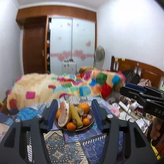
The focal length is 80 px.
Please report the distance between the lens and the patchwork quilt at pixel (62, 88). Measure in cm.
70.0 cm
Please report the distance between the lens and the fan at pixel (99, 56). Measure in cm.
186.7 cm
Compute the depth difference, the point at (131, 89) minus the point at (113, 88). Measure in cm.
-62.7 cm
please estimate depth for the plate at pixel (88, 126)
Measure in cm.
30.3 cm
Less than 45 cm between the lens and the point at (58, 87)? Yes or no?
No
